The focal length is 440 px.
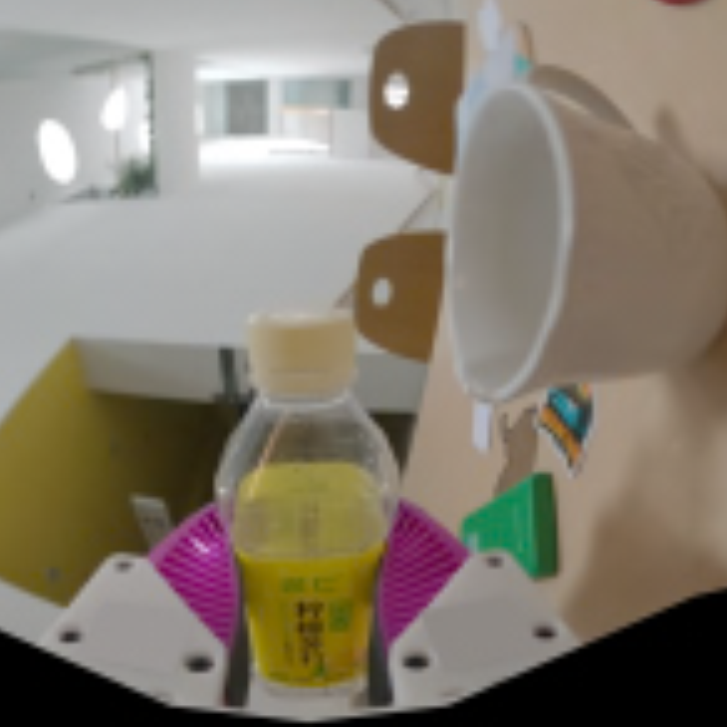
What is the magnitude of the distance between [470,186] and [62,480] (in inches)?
166.04

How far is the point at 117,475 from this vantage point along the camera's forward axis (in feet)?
13.72

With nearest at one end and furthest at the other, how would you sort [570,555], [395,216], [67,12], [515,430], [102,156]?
[570,555] → [515,430] → [67,12] → [395,216] → [102,156]

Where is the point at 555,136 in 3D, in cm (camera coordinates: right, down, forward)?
(4.1, -4.4, 7.4)

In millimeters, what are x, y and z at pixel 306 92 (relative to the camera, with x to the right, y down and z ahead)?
(-931, -4971, 6863)

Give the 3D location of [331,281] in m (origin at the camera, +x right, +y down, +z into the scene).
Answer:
(-0.315, -0.818, 4.296)

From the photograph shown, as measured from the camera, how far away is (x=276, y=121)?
7.13m

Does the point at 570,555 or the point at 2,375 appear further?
the point at 2,375

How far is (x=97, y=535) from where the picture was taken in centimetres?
371.4

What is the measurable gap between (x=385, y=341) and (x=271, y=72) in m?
7.67

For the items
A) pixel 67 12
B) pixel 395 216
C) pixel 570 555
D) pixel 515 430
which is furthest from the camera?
pixel 395 216

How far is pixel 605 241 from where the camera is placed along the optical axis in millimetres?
76

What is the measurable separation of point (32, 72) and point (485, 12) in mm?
7824

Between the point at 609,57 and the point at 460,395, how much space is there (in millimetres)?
349

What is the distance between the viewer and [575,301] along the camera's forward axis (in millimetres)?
80

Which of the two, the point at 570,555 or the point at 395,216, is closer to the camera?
the point at 570,555

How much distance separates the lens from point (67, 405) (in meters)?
3.24

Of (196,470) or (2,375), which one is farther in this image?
(196,470)

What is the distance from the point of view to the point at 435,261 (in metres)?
1.02

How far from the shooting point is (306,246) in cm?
487.6

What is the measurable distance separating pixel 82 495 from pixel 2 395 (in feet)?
4.58

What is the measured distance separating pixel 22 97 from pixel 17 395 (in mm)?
5964

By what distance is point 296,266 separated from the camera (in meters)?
4.49
